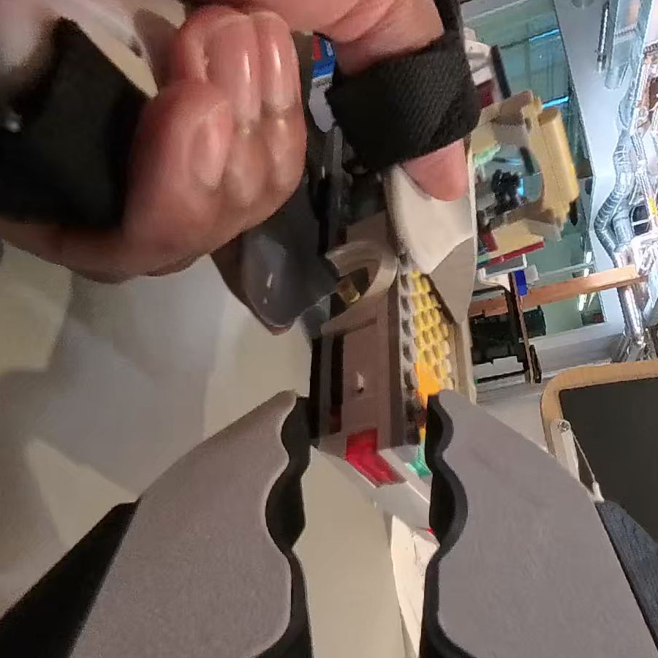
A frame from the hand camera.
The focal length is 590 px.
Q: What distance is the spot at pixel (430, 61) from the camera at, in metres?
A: ~0.147 metres
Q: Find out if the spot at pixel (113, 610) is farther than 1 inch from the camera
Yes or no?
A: Yes
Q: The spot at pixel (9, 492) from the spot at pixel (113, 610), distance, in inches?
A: ~3.1 inches
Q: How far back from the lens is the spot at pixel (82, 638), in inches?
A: ~2.7 inches
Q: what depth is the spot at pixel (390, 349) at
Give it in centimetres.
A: ~14.5 centimetres
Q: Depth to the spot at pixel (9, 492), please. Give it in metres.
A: ~0.138 metres
